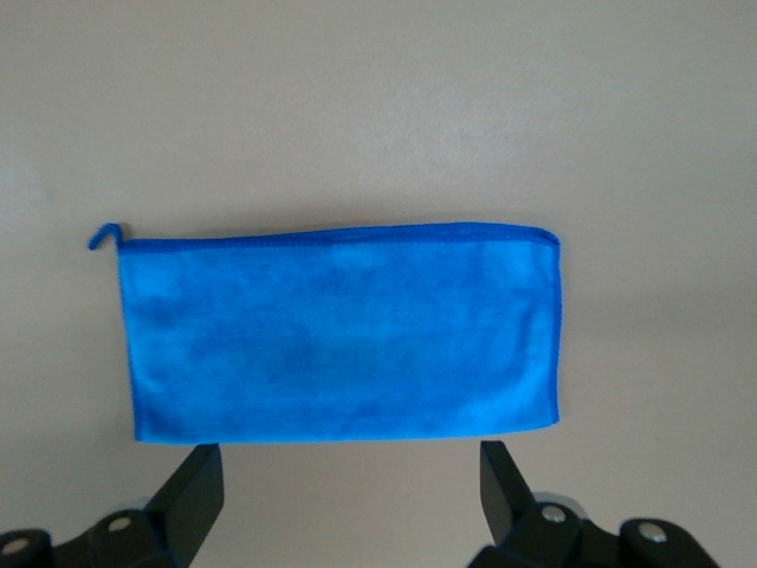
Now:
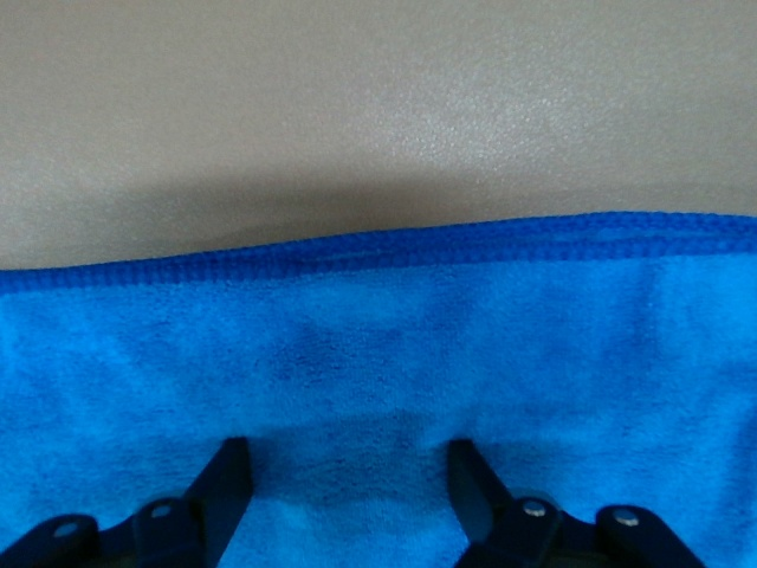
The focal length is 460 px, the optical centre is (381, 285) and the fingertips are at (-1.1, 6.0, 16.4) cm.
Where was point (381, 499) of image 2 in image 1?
[365, 352]
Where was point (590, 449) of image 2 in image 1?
[460, 327]
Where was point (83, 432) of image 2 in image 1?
[220, 317]
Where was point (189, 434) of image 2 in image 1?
[271, 319]
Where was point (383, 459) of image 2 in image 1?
[365, 332]
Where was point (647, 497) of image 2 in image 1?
[485, 349]
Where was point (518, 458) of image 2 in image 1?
[429, 332]
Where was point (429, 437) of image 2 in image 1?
[387, 320]
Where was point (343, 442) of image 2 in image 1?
[347, 323]
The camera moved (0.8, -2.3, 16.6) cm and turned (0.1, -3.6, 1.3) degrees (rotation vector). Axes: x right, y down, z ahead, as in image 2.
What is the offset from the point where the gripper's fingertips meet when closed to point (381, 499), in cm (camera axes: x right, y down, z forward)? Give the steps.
In image 1: (365, 352)
Lens distortion: small
Without the rotation = (365, 352) rotated by (-0.1, 3.6, -1.3) degrees = (395, 353)
Disparity in y = 353 - 499 = -146 px
Pixels from centre = 353 - 285 = 68 px
Depth = (focal length × move down - pixels from centre × move ahead) / disparity = (460 × (-2.3) - 68 × 16.6) / (-146) = (-1058 - 1128.8) / (-146) = -2186.8 / (-146) = 15.0 cm
Right of the camera = (x - centre x) × depth / focal length = (381 - 381) × 15.0 / 460 = 0.0 cm
Down from the camera = (y - centre y) × depth / focal length = (499 - 285) × 15.0 / 460 = 7.0 cm
Offset = (right, down, depth) - fingertips = (0.0, 7.0, 15.0) - (-1.1, 6.0, 16.4) = (1.1, 1.0, -1.4) cm
Between the fingers? yes
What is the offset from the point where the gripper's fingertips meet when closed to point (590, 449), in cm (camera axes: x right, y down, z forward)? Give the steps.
In image 1: (460, 327)
Lens distortion: small
Without the rotation = (460, 327) rotated by (-0.1, 3.6, -1.3) degrees = (491, 326)
Disparity in y = 326 - 449 = -123 px
Pixels from centre = 326 - 285 = 41 px
Depth = (focal length × move down - pixels from centre × move ahead) / disparity = (460 × (-2.3) - 41 × 16.6) / (-123) = (-1058 - 680.6) / (-123) = -1738.6 / (-123) = 14.1 cm
Right of the camera = (x - centre x) × depth / focal length = (590 - 381) × 14.1 / 460 = 6.4 cm
Down from the camera = (y - centre y) × depth / focal length = (449 - 285) × 14.1 / 460 = 5.0 cm
Offset = (right, down, depth) - fingertips = (6.4, 5.0, 14.1) - (-1.1, 6.0, 16.4) = (7.5, -1.0, -2.3) cm
Between the fingers? no
